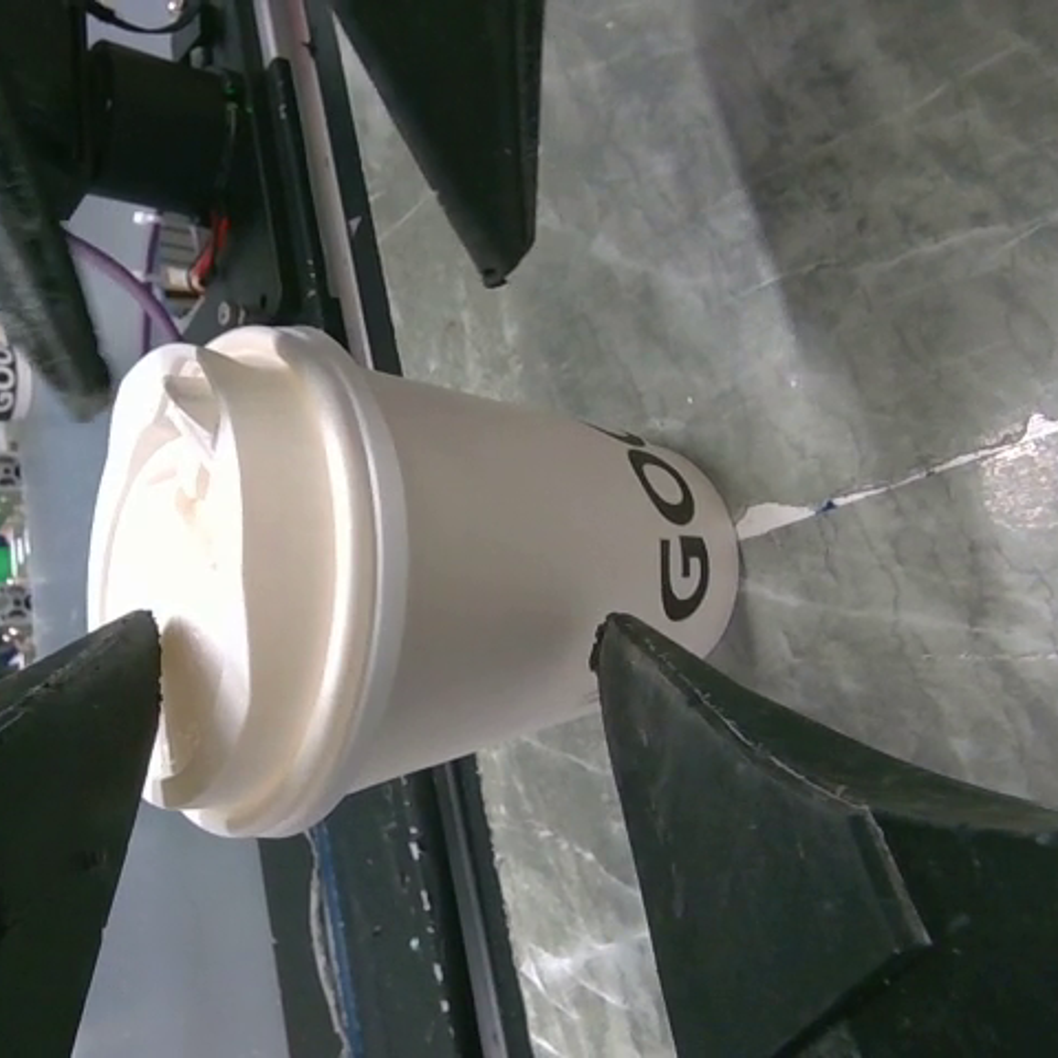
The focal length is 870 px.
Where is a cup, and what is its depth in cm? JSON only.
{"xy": [378, 563], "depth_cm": 12.0}
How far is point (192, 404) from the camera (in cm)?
12.9
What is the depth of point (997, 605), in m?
0.155
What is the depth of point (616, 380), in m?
0.226
